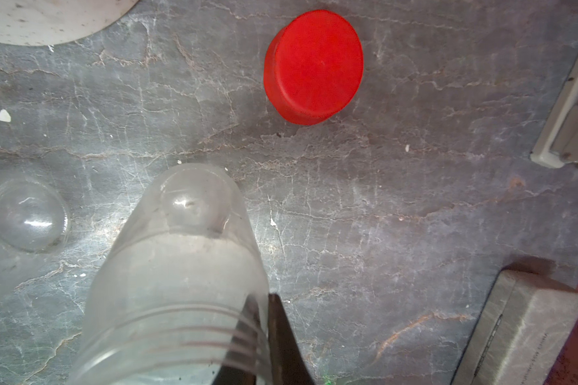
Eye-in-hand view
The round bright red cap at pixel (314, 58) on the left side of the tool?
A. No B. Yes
A
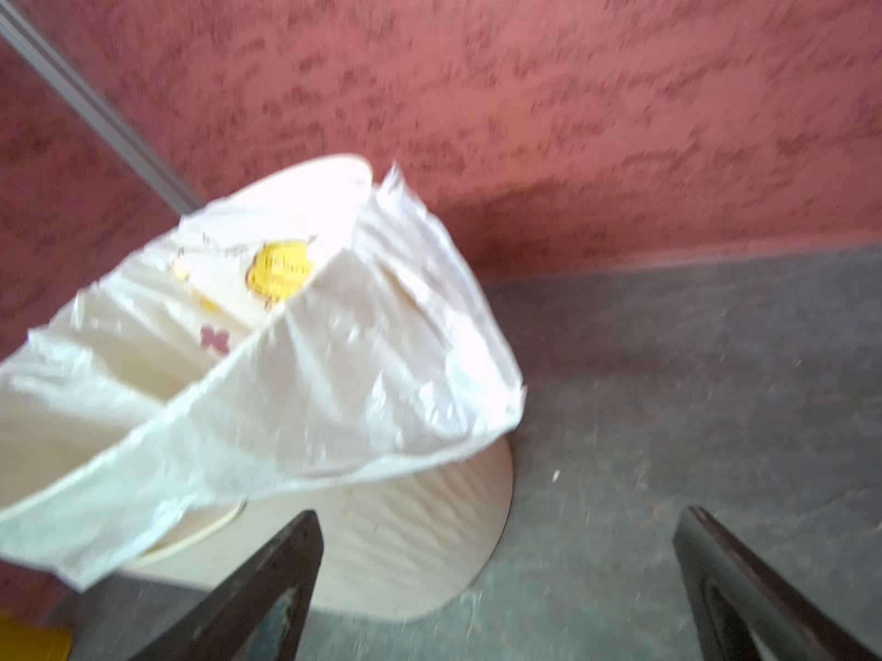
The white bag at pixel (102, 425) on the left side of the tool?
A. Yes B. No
A
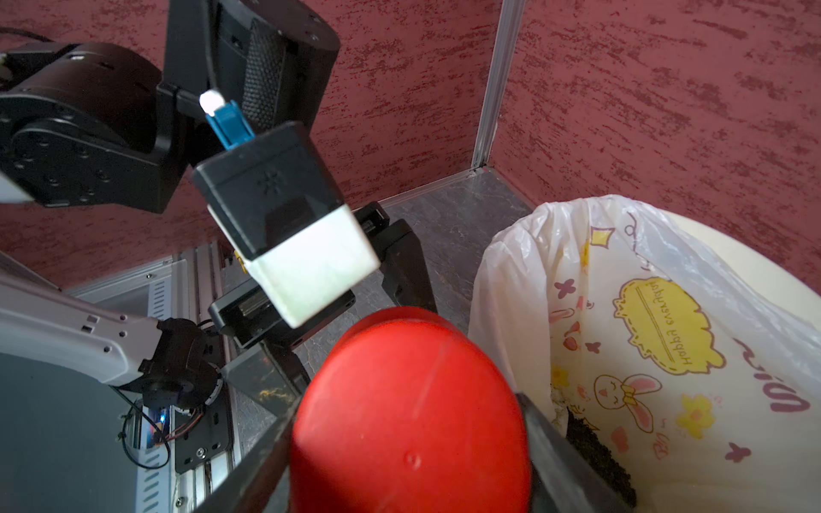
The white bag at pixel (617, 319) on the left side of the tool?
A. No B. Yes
A
